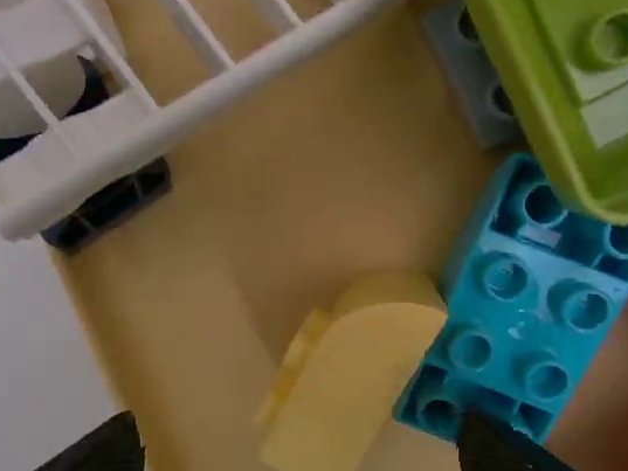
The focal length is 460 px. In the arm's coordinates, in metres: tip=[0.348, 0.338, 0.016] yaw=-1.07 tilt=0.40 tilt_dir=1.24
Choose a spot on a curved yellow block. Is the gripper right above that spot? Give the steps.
Curved yellow block: pixel (350, 388)
Spot straight below the gripper: (308, 421)
Gap right in the picture ≈ 0.009 m
Gap up in the picture ≈ 0.009 m
Picture right, in the arm's axes = (cos(yaw), sin(yaw)) = (cos(-1.07), sin(-1.07)) = (0.480, -0.877)
Picture up, in the arm's axes = (-sin(yaw), cos(yaw)) = (0.877, 0.480)
Move = gap right × picture right + gap up × picture up = 0.009 × (0.480, -0.877) + 0.009 × (0.877, 0.480) = (0.012, -0.004) m
Target = tip + move = (0.348, 0.338) + (0.012, -0.004) = (0.360, 0.334) m
Distance to move = √(0.012² + (-0.004)²) = 0.013 m
Lined up (within 0.02 m)? 0.013 < 0.02, so yes
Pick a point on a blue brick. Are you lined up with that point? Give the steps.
Blue brick: pixel (533, 302)
Spot straight below the gripper: (308, 421)
Gap right in the picture ≈ 0.046 m
Gap up in the picture ≈ 0.026 m
Picture right, in the arm's axes = (cos(yaw), sin(yaw)) = (cos(-1.07), sin(-1.07)) = (0.480, -0.877)
Picture up, in the arm's axes = (-sin(yaw), cos(yaw)) = (0.877, 0.480)
Move = gap right × picture right + gap up × picture up = 0.046 × (0.480, -0.877) + 0.026 × (0.877, 0.480) = (0.045, -0.028) m
Target = tip + move = (0.348, 0.338) + (0.045, -0.028) = (0.393, 0.310) m
Distance to move = √(0.045² + (-0.028)²) = 0.053 m
Lined up (within 0.02 m)? 0.053 ≥ 0.02, so no
